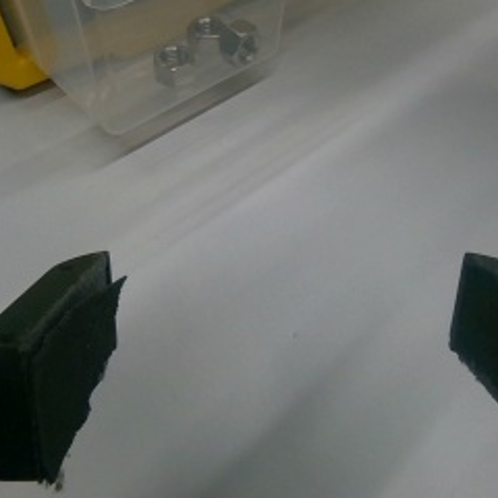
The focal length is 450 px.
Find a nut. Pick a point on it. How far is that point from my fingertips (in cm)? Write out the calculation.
Where the fingertips would meet: pixel (283, 279), depth ≈ 11.4 cm
Nut: pixel (173, 57), depth ≈ 21.9 cm
Ahead = object depth − fingertip depth = 21.9 − 11.4 = 10.5 cm
Right of the fingertips ≈ -4.5 cm
Down from the fingertips ≈ -10.1 cm
Total distance = √(ahead² + right² + down²) = √(10.5² + (-4.5)² + (-10.1)²) = 15.2 cm
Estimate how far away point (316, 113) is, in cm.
27.4
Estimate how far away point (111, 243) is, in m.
0.215
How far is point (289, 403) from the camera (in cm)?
17.6
